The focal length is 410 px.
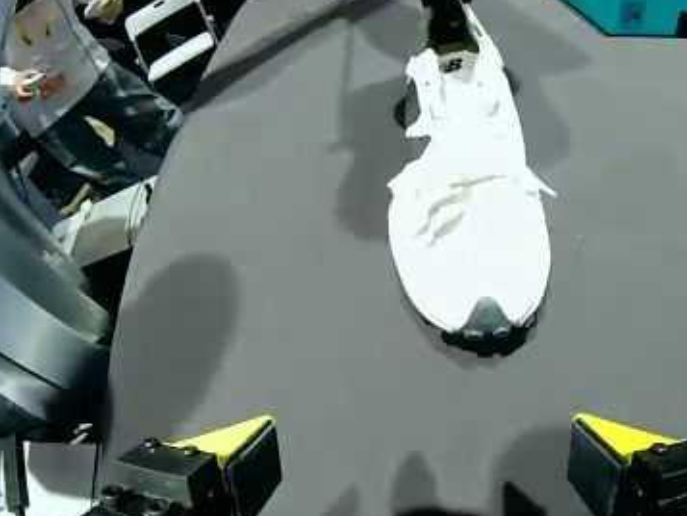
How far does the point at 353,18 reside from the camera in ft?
1.99

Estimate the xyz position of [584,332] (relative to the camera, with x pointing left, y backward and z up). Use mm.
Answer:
(-153, -225, -47)

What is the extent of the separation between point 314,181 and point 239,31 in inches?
22.29

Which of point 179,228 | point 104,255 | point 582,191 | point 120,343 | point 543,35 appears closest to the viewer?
point 582,191

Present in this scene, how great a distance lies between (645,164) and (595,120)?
7.2 centimetres

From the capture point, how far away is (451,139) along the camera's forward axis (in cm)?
25.4

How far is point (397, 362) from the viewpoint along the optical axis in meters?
0.26

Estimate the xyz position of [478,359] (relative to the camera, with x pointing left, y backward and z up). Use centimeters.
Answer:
(-8.3, -24.0, -6.4)

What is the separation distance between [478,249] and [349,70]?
36.7 centimetres

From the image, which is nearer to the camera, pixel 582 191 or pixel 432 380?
pixel 432 380

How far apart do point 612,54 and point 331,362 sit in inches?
19.28

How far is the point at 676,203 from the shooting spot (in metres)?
0.25

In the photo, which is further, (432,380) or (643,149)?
(643,149)

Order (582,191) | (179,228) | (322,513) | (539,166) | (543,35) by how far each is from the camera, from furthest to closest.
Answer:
(543,35) > (179,228) > (539,166) > (582,191) > (322,513)

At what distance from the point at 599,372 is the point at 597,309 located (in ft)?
0.15

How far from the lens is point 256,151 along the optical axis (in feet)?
1.44

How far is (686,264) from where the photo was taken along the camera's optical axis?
22.2 cm

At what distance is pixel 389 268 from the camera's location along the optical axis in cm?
29.9

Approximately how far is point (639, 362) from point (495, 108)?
19.9cm

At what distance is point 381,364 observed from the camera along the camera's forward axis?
25.8cm

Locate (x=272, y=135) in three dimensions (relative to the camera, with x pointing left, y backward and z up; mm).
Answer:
(84, -447, 138)

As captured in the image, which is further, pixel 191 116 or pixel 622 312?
pixel 191 116

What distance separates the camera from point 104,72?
3.523 feet
